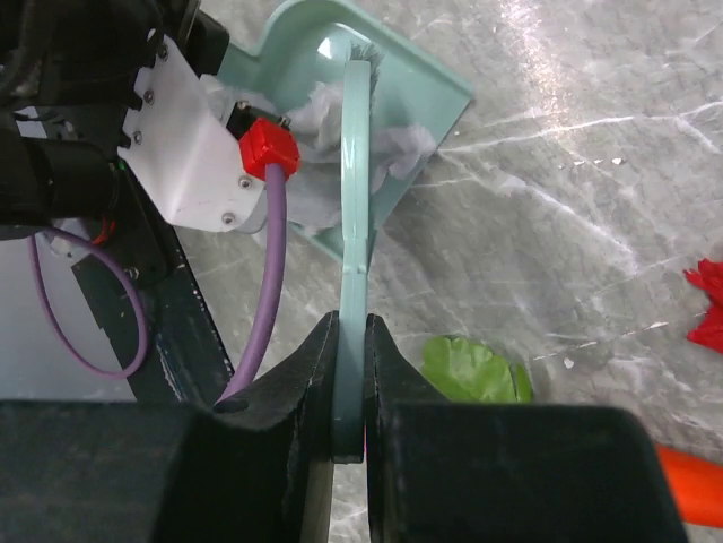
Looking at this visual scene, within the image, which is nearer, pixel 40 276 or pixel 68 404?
pixel 68 404

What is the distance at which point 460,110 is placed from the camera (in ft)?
0.918

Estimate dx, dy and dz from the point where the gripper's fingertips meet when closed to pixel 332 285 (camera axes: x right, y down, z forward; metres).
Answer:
(-0.022, -0.006, 0.184)

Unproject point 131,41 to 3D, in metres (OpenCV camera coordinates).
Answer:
(-0.098, -0.094, 0.181)

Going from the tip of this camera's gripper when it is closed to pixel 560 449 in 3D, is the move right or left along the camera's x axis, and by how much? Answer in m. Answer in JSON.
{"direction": "right", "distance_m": 0.019}

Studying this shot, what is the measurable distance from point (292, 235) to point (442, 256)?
115 mm

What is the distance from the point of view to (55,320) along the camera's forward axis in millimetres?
439

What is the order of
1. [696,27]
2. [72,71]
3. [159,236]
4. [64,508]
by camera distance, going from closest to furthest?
[64,508]
[72,71]
[696,27]
[159,236]

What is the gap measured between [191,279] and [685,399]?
36.7 centimetres

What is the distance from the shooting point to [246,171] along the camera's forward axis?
0.184 m

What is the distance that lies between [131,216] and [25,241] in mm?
149

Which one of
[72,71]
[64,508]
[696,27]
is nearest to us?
[64,508]

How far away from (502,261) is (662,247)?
91mm

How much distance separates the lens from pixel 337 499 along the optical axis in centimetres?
9.9

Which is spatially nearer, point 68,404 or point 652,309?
point 68,404

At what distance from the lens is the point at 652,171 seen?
251 millimetres

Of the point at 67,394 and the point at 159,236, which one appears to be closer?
the point at 159,236

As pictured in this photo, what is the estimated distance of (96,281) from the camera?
1.345 feet

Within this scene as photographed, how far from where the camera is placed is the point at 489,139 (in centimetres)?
27.8

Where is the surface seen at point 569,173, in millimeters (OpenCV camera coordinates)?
(120, -57, 266)

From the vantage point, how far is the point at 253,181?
190 mm

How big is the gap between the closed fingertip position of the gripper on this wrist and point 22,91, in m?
0.150

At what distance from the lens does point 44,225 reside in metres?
0.326

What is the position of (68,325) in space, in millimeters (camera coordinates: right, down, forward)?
(-298, 55, 435)

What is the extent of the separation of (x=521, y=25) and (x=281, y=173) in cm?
18.0

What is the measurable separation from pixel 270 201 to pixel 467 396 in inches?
7.15

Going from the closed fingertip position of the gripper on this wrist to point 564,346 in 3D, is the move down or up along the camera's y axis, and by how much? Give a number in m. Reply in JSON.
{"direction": "down", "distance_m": 0.031}
